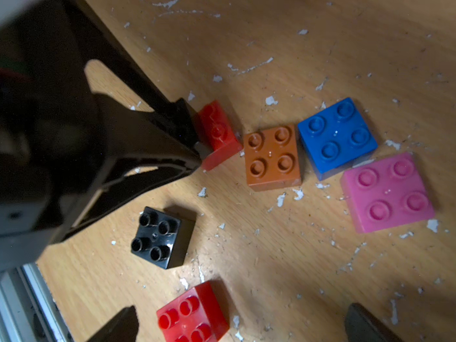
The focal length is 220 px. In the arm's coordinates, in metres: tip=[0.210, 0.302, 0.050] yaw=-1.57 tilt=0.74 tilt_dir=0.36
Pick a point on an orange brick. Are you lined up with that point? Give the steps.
Orange brick: at (271, 154)
Spot straight below the gripper: (258, 295)
Error right in the picture ≈ 0.013 m
Error up in the picture ≈ 0.078 m
Picture right, in the arm's axes = (cos(yaw), sin(yaw)) = (cos(-1.57), sin(-1.57)) = (0.001, -1.000)
Picture up, in the arm's axes = (-sin(yaw), cos(yaw)) = (1.000, 0.001)
Move = error right × picture right + error up × picture up = 0.013 × (0.001, -1.000) + 0.078 × (1.000, 0.001) = (0.078, -0.013) m
Goal = tip + move = (0.210, 0.302) + (0.078, -0.013) = (0.288, 0.289) m
Distance to move = √(0.078² + (-0.013)²) = 0.079 m
Lined up (within 0.02 m)? 0.079 ≥ 0.02, so no
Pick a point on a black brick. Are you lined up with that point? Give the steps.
Black brick: at (161, 238)
Spot straight below the gripper: (258, 295)
Error right in the picture ≈ -0.061 m
Error up in the picture ≈ 0.032 m
Picture right, in the arm's axes = (cos(yaw), sin(yaw)) = (cos(-1.57), sin(-1.57)) = (0.001, -1.000)
Picture up, in the arm's axes = (-sin(yaw), cos(yaw)) = (1.000, 0.001)
Move = error right × picture right + error up × picture up = -0.061 × (0.001, -1.000) + 0.032 × (1.000, 0.001) = (0.032, 0.061) m
Goal = tip + move = (0.210, 0.302) + (0.032, 0.061) = (0.242, 0.363) m
Distance to move = √(0.032² + 0.061²) = 0.069 m
Lined up (within 0.02 m)? 0.069 ≥ 0.02, so no
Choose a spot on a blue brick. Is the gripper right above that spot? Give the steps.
Blue brick: at (337, 136)
Spot straight below the gripper: (258, 295)
Error right in the picture ≈ 0.049 m
Error up in the picture ≈ 0.084 m
Picture right, in the arm's axes = (cos(yaw), sin(yaw)) = (cos(-1.57), sin(-1.57)) = (0.001, -1.000)
Picture up, in the arm's axes = (-sin(yaw), cos(yaw)) = (1.000, 0.001)
Move = error right × picture right + error up × picture up = 0.049 × (0.001, -1.000) + 0.084 × (1.000, 0.001) = (0.084, -0.049) m
Goal = tip + move = (0.210, 0.302) + (0.084, -0.049) = (0.294, 0.253) m
Distance to move = √(0.084² + (-0.049)²) = 0.097 m
Lined up (within 0.02 m)? 0.097 ≥ 0.02, so no
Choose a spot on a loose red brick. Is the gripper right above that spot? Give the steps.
Loose red brick: at (191, 323)
Spot straight below the gripper: (258, 295)
Error right in the picture ≈ -0.036 m
Error up in the picture ≈ -0.013 m
Picture right, in the arm's axes = (cos(yaw), sin(yaw)) = (cos(-1.57), sin(-1.57)) = (0.001, -1.000)
Picture up, in the arm's axes = (-sin(yaw), cos(yaw)) = (1.000, 0.001)
Move = error right × picture right + error up × picture up = -0.036 × (0.001, -1.000) + (-0.013) × (1.000, 0.001) = (-0.013, 0.036) m
Goal = tip + move = (0.210, 0.302) + (-0.013, 0.036) = (0.197, 0.338) m
Distance to move = √((-0.013)² + 0.036²) = 0.038 m
Lined up (within 0.02 m)? 0.038 ≥ 0.02, so no
